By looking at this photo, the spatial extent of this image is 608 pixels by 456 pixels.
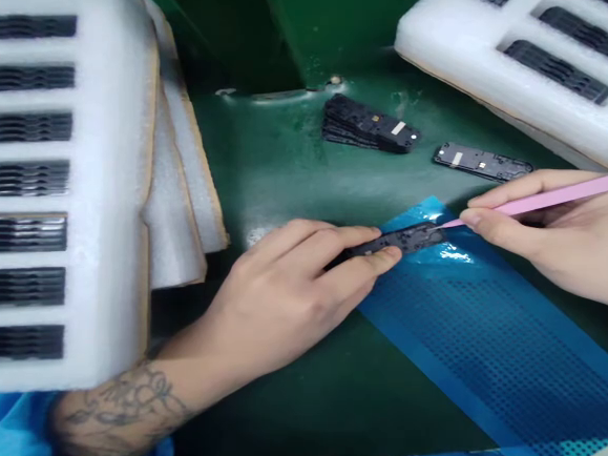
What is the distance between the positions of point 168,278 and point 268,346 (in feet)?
0.241

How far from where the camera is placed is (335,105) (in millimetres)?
222

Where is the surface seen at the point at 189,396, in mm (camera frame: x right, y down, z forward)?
(-60, 121, 198)

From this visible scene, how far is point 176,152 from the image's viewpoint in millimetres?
228

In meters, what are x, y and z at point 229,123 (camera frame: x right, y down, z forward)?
(-0.053, -0.103, 0.259)

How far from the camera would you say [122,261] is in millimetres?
182

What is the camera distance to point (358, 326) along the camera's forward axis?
23.4cm

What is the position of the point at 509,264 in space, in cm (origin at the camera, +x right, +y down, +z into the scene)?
(14.6, 3.5, 21.4)

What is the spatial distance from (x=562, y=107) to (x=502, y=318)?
0.184m

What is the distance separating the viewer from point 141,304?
197 millimetres

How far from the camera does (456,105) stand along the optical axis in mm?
226

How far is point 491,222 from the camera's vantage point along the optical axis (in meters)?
0.172

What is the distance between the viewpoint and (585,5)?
15.5cm

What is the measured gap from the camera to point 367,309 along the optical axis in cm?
23.3
